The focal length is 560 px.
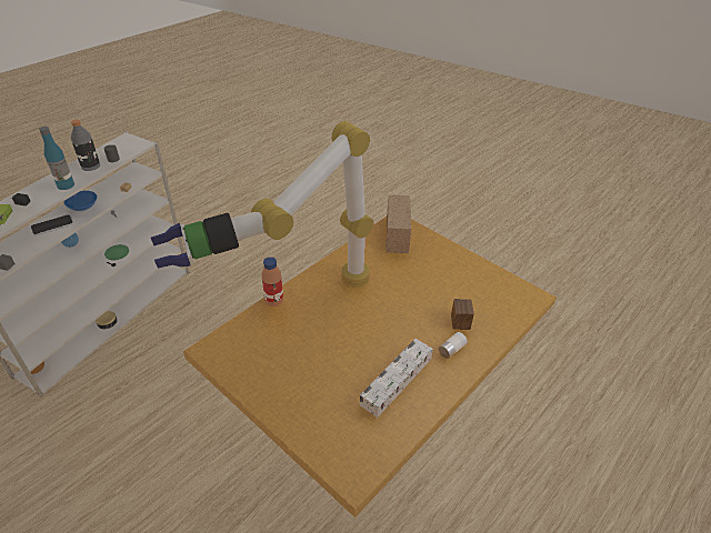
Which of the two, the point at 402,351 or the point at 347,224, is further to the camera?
the point at 347,224

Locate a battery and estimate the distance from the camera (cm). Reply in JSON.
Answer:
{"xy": [452, 345], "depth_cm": 123.3}

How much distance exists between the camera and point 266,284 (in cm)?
131.0

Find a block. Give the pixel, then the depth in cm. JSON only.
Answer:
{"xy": [462, 314], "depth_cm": 127.8}

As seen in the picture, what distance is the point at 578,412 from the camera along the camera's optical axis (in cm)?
221.1

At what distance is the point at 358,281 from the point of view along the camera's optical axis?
4.561 feet

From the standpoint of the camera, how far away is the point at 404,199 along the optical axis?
1.553 metres

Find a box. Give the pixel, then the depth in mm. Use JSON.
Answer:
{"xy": [396, 378], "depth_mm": 1158}

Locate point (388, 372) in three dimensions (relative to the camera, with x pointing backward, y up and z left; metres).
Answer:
(-1.168, -0.221, -0.068)

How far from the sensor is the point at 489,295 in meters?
1.396

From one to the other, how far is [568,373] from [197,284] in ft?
5.691

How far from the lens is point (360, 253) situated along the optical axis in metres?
1.352

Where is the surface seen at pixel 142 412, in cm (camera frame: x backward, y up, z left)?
(-217.4, -56.7, 82.6)

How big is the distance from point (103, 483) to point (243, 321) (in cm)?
109.0

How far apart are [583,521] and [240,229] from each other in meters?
1.622

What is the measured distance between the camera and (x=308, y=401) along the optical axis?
1.156m

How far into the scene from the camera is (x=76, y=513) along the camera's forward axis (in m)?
1.879

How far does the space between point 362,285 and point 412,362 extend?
0.940 ft

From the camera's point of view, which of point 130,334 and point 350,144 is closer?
point 350,144

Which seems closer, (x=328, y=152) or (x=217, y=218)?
(x=217, y=218)
